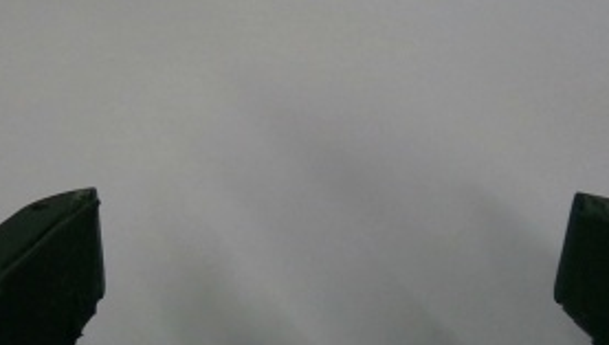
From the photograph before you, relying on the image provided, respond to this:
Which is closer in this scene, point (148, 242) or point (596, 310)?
point (596, 310)

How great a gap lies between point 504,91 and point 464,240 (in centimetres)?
6.3

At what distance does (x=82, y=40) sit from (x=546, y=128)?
0.185 m

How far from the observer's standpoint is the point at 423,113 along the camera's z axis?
16.7cm

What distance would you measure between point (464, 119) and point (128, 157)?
116 mm

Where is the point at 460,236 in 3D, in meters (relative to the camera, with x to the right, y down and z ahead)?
(0.044, 0.018, 0.139)

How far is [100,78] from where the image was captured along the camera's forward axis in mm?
187

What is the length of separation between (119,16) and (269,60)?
7.7 centimetres

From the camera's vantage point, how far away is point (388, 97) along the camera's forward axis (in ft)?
0.563

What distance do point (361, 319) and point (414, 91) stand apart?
0.086m

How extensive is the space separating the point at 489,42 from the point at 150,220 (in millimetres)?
140

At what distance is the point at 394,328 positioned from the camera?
0.125m

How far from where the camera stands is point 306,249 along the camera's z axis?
0.457ft

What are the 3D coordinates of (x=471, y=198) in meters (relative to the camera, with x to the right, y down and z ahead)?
(0.050, 0.008, 0.146)

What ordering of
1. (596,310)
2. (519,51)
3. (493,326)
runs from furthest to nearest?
(519,51), (493,326), (596,310)

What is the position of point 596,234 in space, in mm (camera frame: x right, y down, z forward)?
(48, 10, 81)

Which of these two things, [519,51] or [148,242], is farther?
[519,51]

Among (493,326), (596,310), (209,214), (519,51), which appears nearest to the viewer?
(596,310)

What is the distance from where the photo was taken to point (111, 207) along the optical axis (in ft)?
0.496

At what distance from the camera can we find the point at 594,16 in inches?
7.52

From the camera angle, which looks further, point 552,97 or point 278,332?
point 552,97

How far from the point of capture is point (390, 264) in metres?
0.135

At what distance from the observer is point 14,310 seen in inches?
2.40
